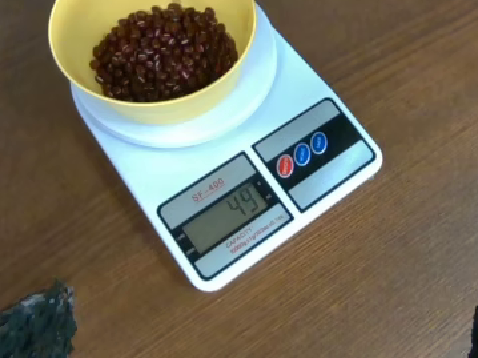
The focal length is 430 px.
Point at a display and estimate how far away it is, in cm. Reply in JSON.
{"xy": [242, 204], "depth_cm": 27.8}
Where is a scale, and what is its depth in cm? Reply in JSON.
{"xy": [236, 175], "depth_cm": 28.2}
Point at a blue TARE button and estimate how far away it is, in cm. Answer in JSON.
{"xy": [320, 139], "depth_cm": 29.8}
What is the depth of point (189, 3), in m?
0.30
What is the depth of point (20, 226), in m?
0.28
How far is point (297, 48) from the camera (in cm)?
35.3
